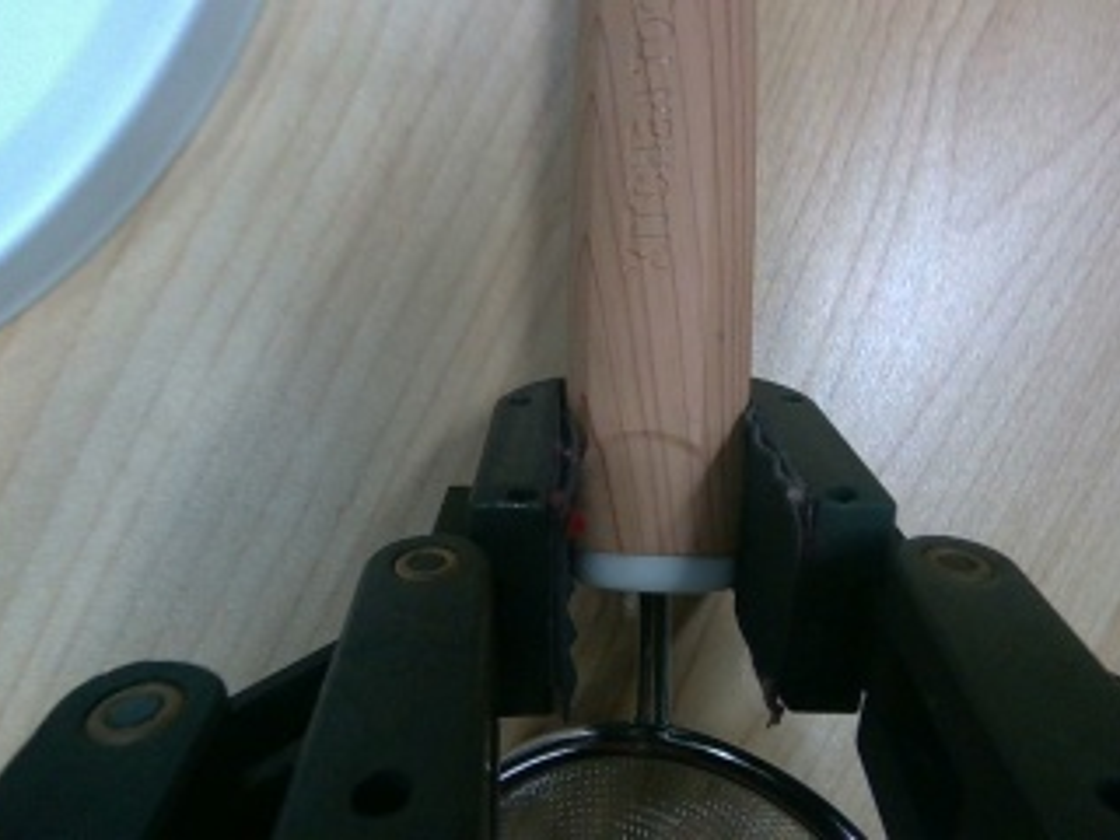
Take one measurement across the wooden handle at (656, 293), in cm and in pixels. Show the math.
Actual span ≈ 2.0 cm
Edges: (574, 292), (749, 296)
Span in the image = √((749 - 574)² + (296 - 292)²) = 175 px
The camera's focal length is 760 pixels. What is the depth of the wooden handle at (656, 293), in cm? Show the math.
Depth = focal length · actual span / span in the image = 760 · 2.0 / 175 = 8.7 cm
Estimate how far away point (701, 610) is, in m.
0.102
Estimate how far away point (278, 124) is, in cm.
11.1
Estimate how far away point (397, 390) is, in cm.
11.1
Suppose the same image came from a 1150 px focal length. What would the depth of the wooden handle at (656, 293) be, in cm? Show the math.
Depth = focal length · actual span / span in the image = 1150 · 2.0 / 175 = 13.1 cm
